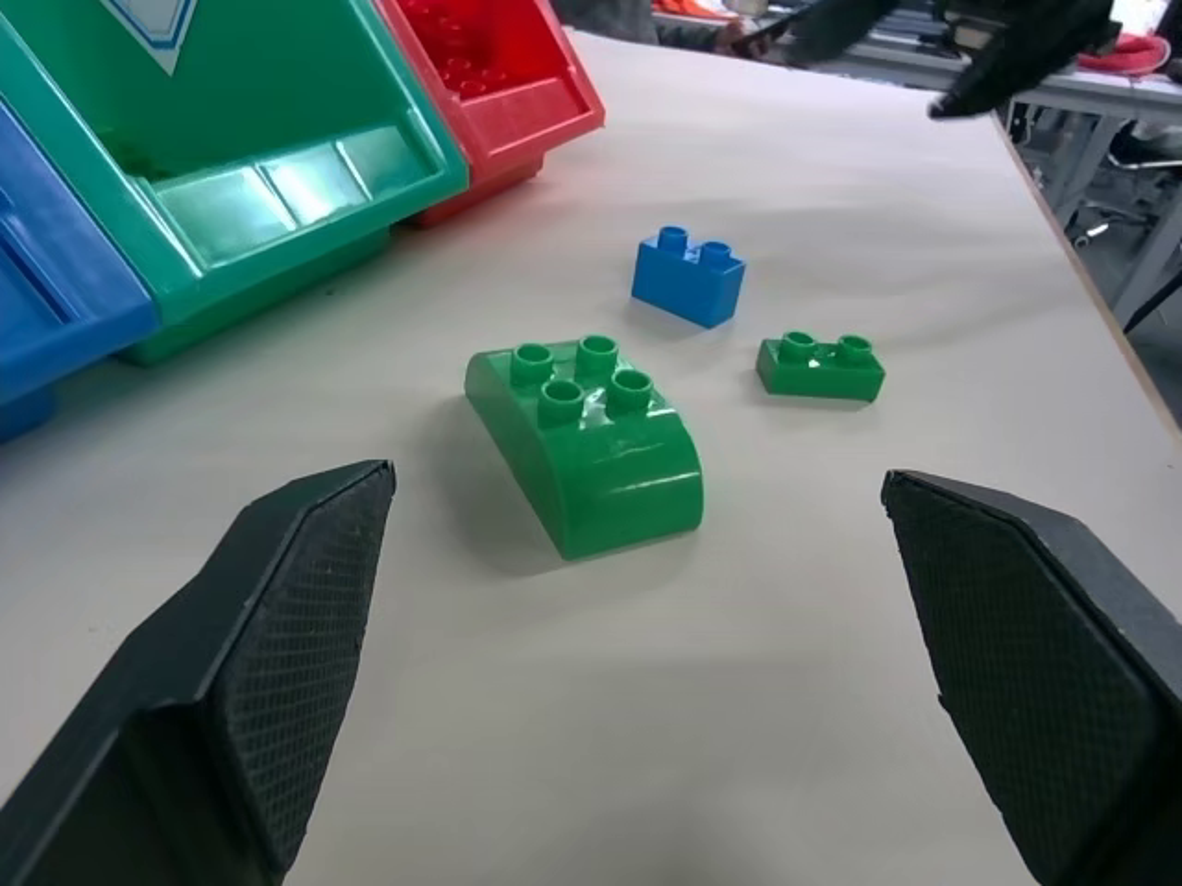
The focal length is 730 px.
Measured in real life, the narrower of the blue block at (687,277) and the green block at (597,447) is the blue block.
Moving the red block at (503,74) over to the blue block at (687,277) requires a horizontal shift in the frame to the right.
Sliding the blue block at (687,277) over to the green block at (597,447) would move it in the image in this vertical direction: down.
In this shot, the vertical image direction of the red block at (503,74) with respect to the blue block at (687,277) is up.
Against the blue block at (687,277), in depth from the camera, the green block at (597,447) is closer.
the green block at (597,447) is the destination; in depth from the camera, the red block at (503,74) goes closer
